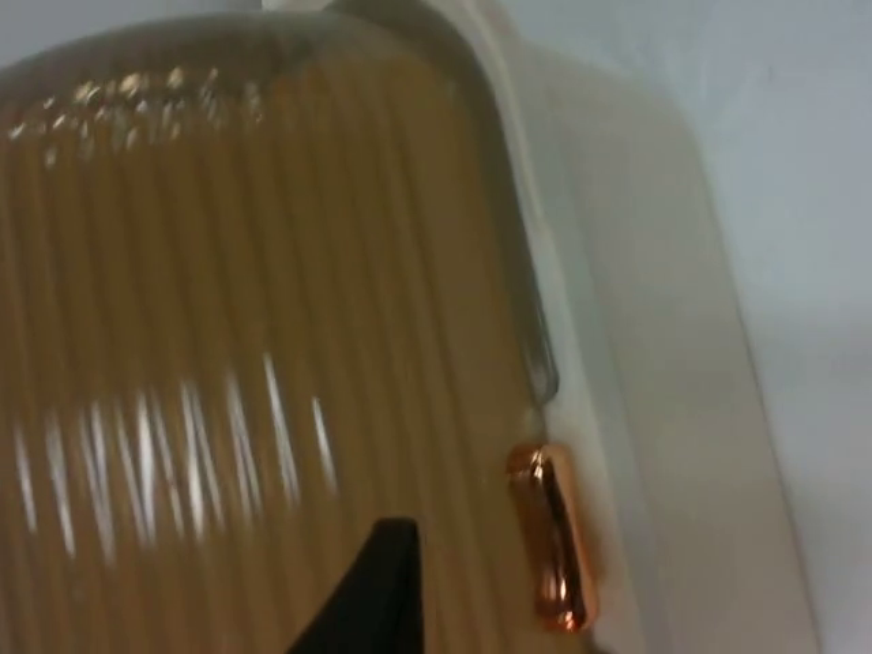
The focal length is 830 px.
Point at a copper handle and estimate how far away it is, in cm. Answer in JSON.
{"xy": [552, 538], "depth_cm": 19.7}
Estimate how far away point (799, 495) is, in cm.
28.8
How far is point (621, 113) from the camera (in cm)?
31.8
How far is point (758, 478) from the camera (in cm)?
28.9
